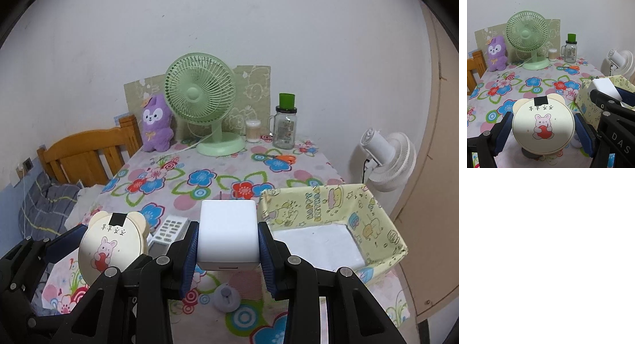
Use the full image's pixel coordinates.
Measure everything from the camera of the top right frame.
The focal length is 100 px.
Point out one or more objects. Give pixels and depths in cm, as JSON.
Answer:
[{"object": "round cream bear-eared case", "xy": [543, 125], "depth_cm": 10.6}]

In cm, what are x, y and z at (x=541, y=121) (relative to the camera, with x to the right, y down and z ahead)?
(-1.0, 4.3, 10.8)

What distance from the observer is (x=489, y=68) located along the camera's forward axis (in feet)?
1.80

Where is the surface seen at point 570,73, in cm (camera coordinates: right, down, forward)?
(10.1, -5.7, 52.4)

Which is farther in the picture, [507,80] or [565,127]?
[507,80]

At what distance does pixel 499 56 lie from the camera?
1.747ft

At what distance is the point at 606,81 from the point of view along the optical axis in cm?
14.0

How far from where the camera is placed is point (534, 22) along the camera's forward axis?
1.262ft

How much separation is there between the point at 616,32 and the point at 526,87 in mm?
949

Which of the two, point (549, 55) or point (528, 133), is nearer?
point (528, 133)

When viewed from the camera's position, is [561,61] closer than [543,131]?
No

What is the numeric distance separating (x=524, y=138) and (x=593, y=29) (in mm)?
852

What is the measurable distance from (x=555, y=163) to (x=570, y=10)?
2.647 feet

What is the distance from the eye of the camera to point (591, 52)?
30.79 inches

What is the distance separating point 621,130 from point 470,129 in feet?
1.25

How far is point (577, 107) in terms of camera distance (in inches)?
12.96

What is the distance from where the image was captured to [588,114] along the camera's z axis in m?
0.26

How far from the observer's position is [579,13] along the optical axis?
1.912 feet
